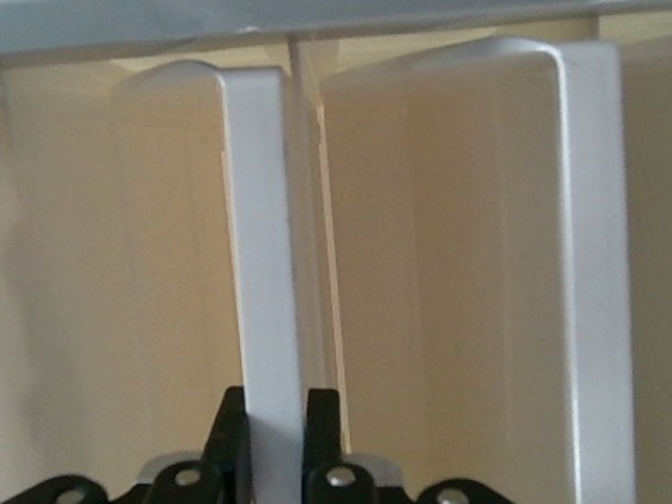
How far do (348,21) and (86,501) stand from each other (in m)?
0.096

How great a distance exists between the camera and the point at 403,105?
17.7 cm

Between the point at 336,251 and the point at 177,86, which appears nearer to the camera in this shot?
the point at 177,86

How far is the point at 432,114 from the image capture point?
0.171m

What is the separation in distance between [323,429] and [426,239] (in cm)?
6.5

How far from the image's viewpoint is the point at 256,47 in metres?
0.132

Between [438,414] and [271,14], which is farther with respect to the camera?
[438,414]

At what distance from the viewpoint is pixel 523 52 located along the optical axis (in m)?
0.133

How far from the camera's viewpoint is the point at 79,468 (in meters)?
0.163

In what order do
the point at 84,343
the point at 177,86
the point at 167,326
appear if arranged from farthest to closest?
the point at 167,326
the point at 84,343
the point at 177,86

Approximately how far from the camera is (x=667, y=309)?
21.3cm

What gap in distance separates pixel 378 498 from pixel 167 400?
88 millimetres

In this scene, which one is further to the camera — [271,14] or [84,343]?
[84,343]

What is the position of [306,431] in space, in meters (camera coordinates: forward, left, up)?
(0.141, 0.006, -0.037)

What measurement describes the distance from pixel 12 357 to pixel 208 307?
2.38 inches

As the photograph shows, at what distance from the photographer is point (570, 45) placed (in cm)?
13.0

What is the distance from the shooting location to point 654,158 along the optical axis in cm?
18.5

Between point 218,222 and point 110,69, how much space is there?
56 millimetres

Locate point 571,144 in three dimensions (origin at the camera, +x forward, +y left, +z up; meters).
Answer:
(0.132, -0.047, 0.021)

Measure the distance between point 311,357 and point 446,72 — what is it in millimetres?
70

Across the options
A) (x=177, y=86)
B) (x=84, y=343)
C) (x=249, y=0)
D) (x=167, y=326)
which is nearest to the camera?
(x=249, y=0)

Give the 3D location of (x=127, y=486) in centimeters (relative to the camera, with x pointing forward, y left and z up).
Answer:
(17.4, 5.4, -6.0)

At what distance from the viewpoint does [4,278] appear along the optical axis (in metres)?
0.141
